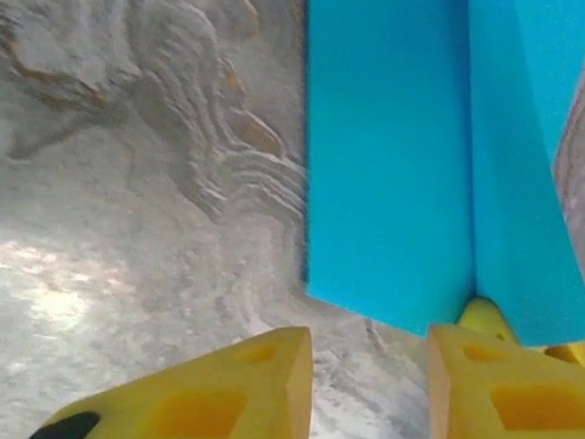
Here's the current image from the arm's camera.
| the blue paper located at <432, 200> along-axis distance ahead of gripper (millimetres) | 65 |
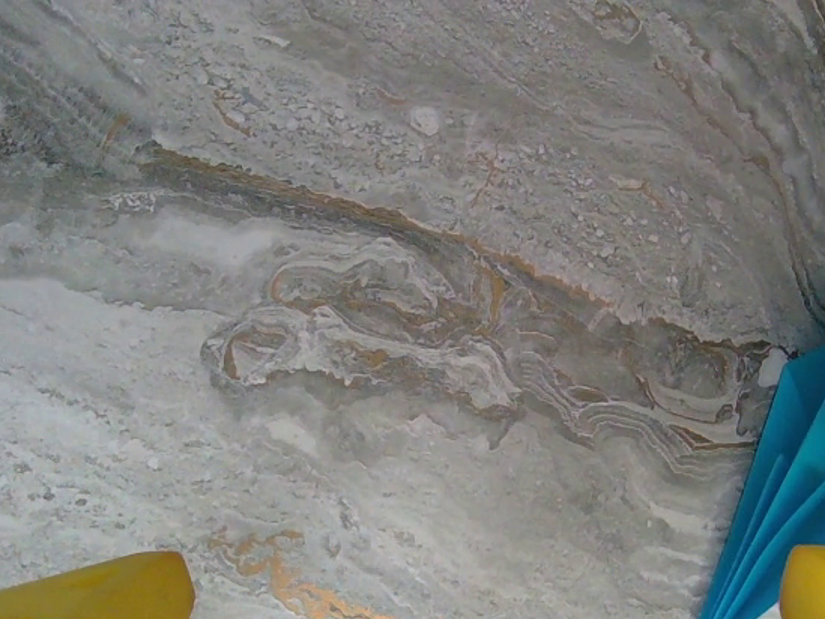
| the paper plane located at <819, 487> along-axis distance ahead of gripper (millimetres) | 124 |
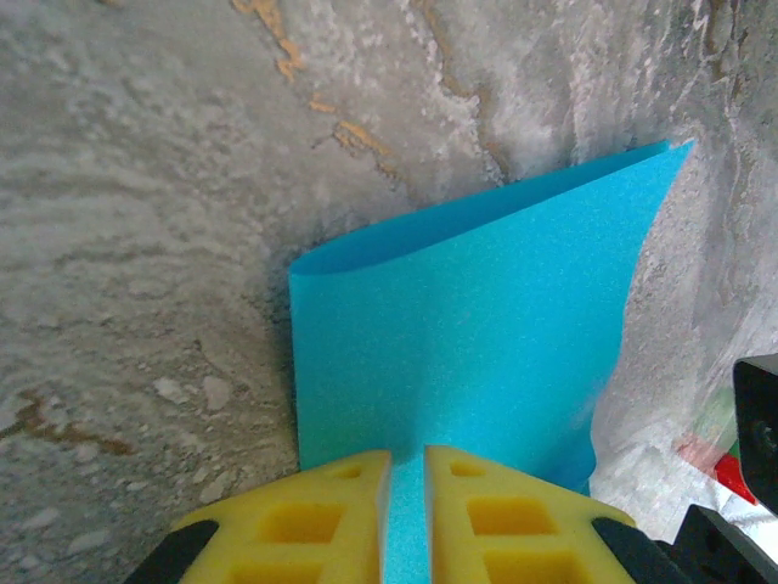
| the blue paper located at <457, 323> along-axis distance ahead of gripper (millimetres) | 6 |
